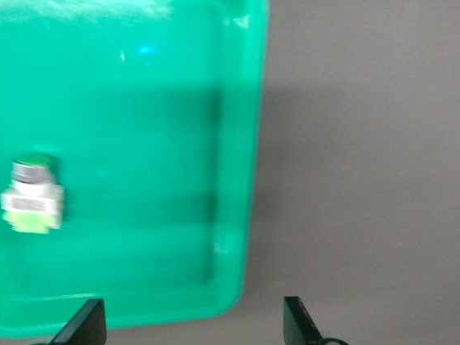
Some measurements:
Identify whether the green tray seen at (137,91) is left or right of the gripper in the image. left
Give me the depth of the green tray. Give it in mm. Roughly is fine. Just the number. 261
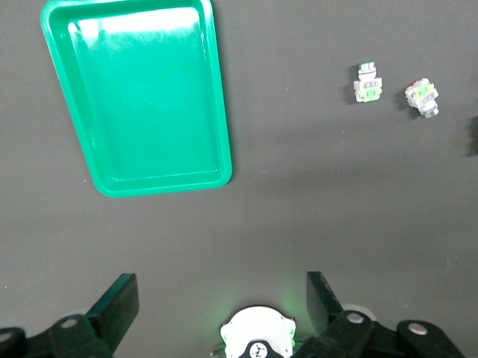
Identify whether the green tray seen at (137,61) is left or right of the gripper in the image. left
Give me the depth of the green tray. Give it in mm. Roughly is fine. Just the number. 485
